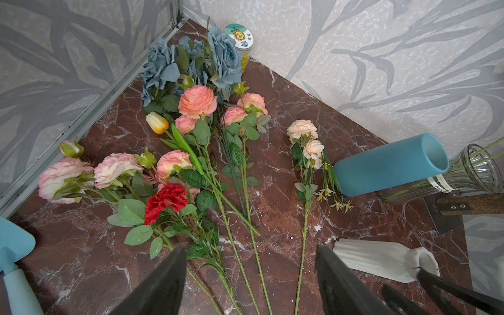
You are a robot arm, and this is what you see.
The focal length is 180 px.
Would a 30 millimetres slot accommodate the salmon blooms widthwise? Nope
